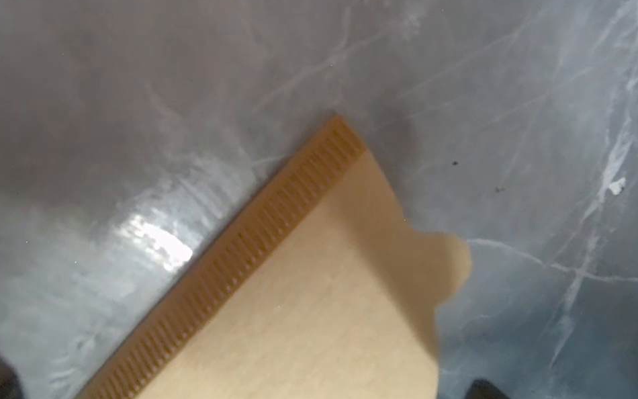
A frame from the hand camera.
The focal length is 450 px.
In camera coordinates, the point at x=572, y=45 has a depth of 4.5 in.
The point at x=449, y=350 is at a depth of 6.5 in.
From where the picture was taken, the point at x=432, y=41 is about 3.7 in away.
Of the pair the point at x=262, y=397 and the point at x=55, y=66, the one farther out is the point at x=262, y=397.
Along the camera's viewing axis, the point at x=170, y=203 is 3.3 in out.
The point at x=580, y=238 appears at a camera distance of 6.5 in.
The estimated distance from the point at x=262, y=397 to the point at x=572, y=45 is 4.2 in.
distance from the point at x=580, y=238 to the point at x=55, y=66 is roughly 6.4 in
